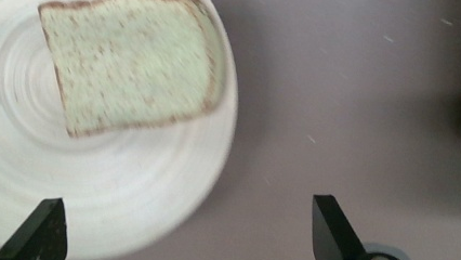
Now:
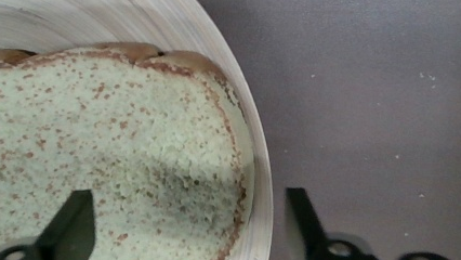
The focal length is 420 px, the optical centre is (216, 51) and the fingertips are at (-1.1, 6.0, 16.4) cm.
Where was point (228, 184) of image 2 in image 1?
[204, 58]
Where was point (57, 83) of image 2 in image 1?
[107, 14]
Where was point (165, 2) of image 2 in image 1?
out of view
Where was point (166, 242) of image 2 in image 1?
[175, 100]
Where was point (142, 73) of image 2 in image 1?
[152, 2]
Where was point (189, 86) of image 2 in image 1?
[178, 5]
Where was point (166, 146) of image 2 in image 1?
[169, 43]
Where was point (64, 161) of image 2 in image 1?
[115, 60]
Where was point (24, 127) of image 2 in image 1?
[91, 42]
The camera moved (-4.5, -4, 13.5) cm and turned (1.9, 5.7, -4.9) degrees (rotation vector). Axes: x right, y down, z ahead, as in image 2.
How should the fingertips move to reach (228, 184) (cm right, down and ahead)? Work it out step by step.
Match in image 1: (204, 58)
Lens distortion: small
Without the rotation = (204, 58) rotated by (-1.9, -5.7, 4.9) degrees = (161, 69)
Shift in y = 69 - 184 = -115 px
Pixels from centre = 69 - 51 = 18 px
Depth = (focal length * move down - pixels from centre * move ahead) / shift = (420 * (-4) - 18 * 13.5) / (-115) = (-1680 - 243) / (-115) = -1923 / (-115) = 16.7 cm
Right of the camera = (x - centre x) * depth / focal length = (228 - 216) * 16.7 / 420 = 0.5 cm
Down from the camera = (y - centre y) * depth / focal length = (184 - 51) * 16.7 / 420 = 5.3 cm
From the fingertips = (right, down, depth) - fingertips = (0.5, 5.3, 16.7) - (-1.1, 6.0, 16.4) = (1.6, -0.7, 0.3) cm
Between the fingers? yes
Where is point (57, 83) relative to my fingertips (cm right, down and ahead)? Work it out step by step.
Match in image 1: (107, 14)
Lens distortion: small
Without the rotation = (107, 14) rotated by (-1.9, -5.7, 4.9) degrees = (65, 16)
Shift in y = 16 - 83 = -67 px
Pixels from centre = 16 - 51 = -35 px
Depth = (focal length * move down - pixels from centre * move ahead) / shift = (420 * (-4) - (-35) * 13.5) / (-67) = (-1680 - (-472.5)) / (-67) = -1207.5 / (-67) = 18.0 cm
Right of the camera = (x - centre x) * depth / focal length = (57 - 216) * 18.0 / 420 = -6.8 cm
Down from the camera = (y - centre y) * depth / focal length = (83 - 51) * 18.0 / 420 = 1.4 cm
From the fingertips = (right, down, depth) - fingertips = (-6.8, 1.4, 18.0) - (-1.1, 6.0, 16.4) = (-5.7, -4.6, 1.6) cm
Between the fingers? no
